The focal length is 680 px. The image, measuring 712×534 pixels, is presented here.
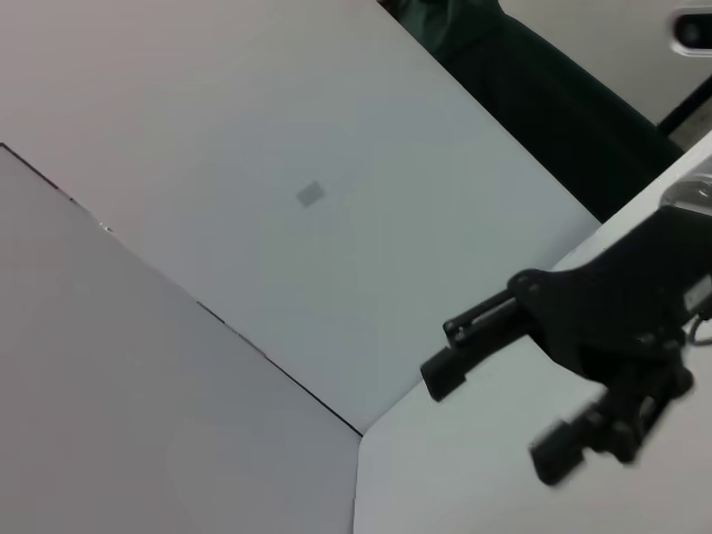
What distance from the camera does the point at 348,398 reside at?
901 mm

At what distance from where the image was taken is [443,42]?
1471 mm

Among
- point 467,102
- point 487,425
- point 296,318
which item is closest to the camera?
point 487,425

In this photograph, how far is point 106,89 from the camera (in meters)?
0.763

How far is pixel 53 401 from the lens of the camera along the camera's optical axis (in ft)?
1.881

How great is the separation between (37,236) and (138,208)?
12.8 cm

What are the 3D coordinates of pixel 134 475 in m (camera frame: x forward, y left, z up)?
(0.578, 0.181, -0.174)

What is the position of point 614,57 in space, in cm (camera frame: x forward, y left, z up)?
(224.8, -87.4, 70.0)

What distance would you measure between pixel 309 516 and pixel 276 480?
51mm

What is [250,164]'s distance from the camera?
79.1 cm

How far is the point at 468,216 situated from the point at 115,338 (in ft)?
1.370

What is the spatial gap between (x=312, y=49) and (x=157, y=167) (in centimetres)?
22.7

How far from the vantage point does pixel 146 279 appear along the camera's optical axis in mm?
813

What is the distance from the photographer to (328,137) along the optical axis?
77.6cm

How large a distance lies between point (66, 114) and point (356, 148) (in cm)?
33.1

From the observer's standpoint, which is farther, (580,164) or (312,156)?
(580,164)

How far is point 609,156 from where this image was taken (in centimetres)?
150.2

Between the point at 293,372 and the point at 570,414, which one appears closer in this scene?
the point at 570,414

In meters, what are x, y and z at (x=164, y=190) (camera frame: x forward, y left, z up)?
(0.807, 0.219, 0.094)

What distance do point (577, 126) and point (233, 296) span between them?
0.979 m

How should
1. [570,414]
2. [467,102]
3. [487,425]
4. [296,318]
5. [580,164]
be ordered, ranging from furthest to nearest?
1. [580,164]
2. [296,318]
3. [467,102]
4. [487,425]
5. [570,414]

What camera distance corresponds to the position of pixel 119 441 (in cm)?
59.5
